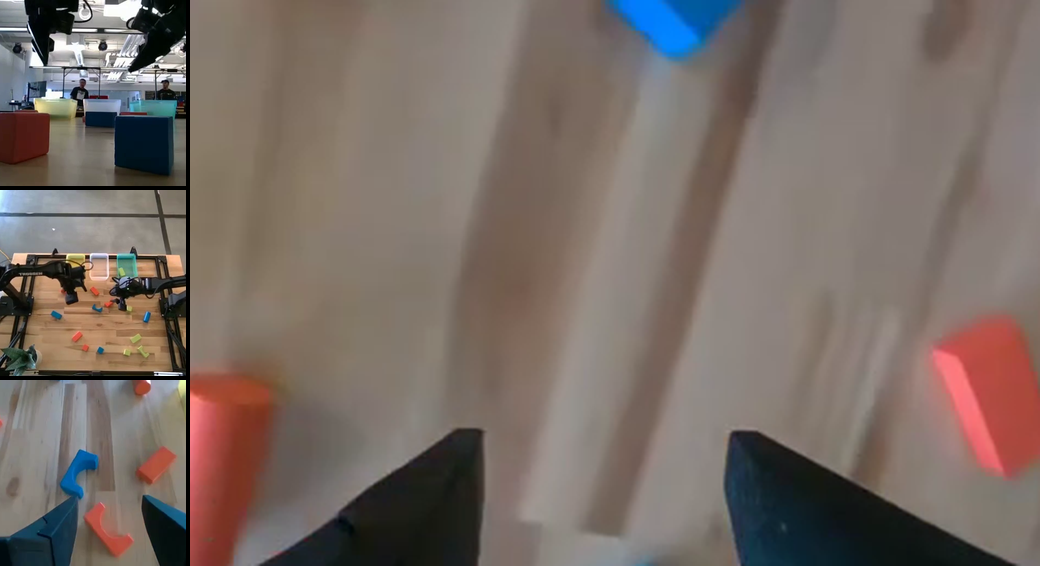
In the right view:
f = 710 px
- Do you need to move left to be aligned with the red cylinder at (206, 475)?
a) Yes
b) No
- a)
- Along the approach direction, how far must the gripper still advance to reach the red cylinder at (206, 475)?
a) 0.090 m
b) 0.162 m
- a)
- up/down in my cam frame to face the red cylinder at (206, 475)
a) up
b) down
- b)
